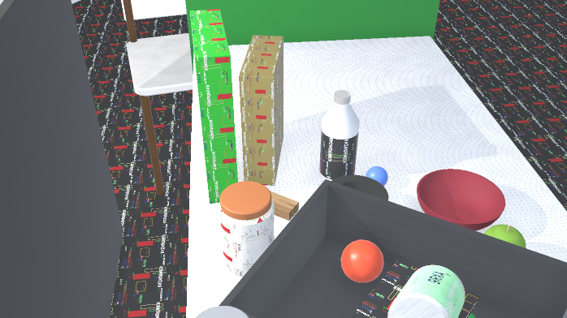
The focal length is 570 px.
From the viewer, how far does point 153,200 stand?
214.2 cm

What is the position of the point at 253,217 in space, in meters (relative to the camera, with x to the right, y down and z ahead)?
(-0.045, 0.087, 0.838)

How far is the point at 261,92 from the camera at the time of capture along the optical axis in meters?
0.98

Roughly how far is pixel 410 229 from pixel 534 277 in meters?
0.18

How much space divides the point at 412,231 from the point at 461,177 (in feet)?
0.80

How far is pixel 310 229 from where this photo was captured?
35.63 inches

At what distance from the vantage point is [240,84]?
0.98 meters

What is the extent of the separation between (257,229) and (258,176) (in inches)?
9.90

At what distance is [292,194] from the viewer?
1081 mm

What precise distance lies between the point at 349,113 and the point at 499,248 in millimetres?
355

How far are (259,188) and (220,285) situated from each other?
16.7cm

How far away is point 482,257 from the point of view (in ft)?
2.73

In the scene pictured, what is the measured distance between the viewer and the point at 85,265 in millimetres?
1477

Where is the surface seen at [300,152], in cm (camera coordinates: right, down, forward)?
(3.5, -1.4, 119.3)

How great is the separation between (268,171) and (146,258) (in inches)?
38.37

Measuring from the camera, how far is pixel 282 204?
3.371 feet

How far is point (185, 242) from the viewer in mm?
1960

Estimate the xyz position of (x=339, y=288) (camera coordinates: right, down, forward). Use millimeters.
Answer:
(87, 203, 889)
